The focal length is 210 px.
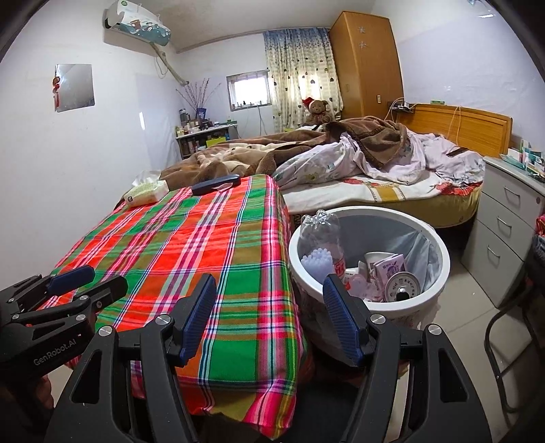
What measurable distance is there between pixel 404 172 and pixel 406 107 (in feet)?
4.057

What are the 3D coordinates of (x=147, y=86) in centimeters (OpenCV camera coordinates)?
(-126.5, -147.4, 157.7)

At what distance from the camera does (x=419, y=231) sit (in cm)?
28.1

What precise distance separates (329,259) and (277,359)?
13.3cm

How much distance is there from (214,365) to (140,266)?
23.0 cm

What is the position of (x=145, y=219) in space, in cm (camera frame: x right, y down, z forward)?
(-31.6, -1.8, 47.9)

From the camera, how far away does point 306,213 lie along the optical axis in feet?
2.361

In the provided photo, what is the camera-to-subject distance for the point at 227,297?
0.230m

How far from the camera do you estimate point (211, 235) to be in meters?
0.361

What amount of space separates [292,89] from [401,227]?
8.634 ft

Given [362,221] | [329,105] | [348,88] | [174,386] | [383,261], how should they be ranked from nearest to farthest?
[174,386] < [383,261] < [362,221] < [348,88] < [329,105]

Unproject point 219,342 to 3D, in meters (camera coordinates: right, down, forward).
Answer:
(-0.046, 0.112, 0.178)

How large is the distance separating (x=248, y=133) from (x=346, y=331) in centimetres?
287.5

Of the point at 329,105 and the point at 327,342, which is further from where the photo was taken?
the point at 329,105

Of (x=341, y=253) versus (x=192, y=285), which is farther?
(x=341, y=253)

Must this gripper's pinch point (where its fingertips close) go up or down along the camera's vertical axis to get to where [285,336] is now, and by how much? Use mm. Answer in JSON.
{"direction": "down", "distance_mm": 66}

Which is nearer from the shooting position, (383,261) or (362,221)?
(383,261)

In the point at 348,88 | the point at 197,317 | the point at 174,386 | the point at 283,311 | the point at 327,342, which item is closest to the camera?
the point at 174,386

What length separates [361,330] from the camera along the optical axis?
0.228 ft

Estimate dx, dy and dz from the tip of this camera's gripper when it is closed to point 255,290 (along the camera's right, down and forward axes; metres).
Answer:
(-0.015, 0.038, 0.105)

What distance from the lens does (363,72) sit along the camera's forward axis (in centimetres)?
151.2

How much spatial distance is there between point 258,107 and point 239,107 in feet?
0.858

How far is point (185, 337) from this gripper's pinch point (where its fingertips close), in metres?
0.068

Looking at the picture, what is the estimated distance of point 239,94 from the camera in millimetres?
2433

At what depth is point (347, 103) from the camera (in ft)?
6.748

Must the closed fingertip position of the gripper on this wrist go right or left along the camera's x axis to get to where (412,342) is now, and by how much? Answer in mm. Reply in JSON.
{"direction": "right", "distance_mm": 58}

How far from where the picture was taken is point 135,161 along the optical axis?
61.45 inches
